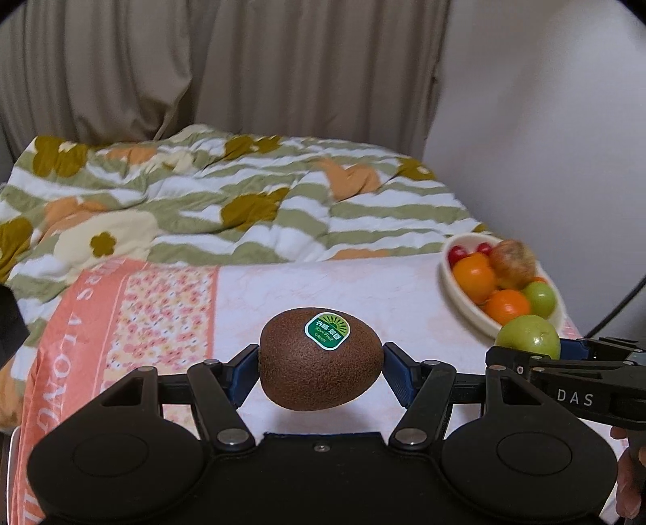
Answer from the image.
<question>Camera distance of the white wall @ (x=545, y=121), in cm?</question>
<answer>Around 64.8 centimetres.</answer>
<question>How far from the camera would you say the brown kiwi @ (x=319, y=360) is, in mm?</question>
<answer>Around 126 millimetres.</answer>
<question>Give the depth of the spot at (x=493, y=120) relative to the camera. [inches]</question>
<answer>Around 34.1 inches.</answer>
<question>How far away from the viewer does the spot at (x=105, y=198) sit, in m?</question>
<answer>Around 0.664 metres.</answer>
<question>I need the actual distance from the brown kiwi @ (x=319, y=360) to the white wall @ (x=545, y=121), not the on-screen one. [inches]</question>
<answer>Around 40.2 inches.</answer>
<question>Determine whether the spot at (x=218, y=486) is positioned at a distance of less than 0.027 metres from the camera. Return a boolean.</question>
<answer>False</answer>
